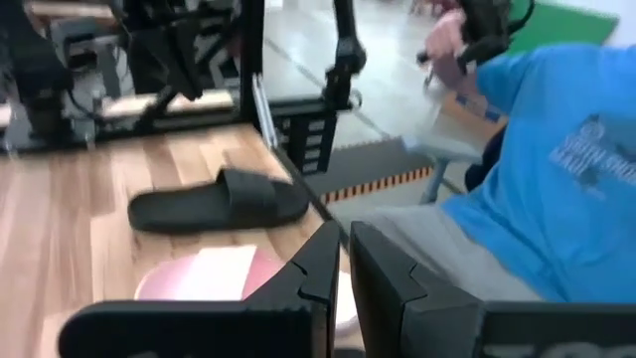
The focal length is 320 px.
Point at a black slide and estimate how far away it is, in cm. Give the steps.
Location: (243, 202)
Edge pixels: (128, 207), (305, 193)
Apparent span = √((305 - 128)² + (207 - 193)²) = 178 px
Physical span ≈ 25.4 cm
Depth = focal length · physical span / apparent span = 320 · 25.4 / 178 = 45.7 cm
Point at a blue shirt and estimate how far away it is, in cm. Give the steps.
Location: (549, 213)
Edge pixels: (539, 50), (539, 293)
Apparent span = 293 - 50 = 243 px
Physical span ≈ 45.8 cm
Depth = focal length · physical span / apparent span = 320 · 45.8 / 243 = 60.3 cm
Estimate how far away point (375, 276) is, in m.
0.075
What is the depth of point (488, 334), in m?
0.036
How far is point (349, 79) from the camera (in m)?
0.799
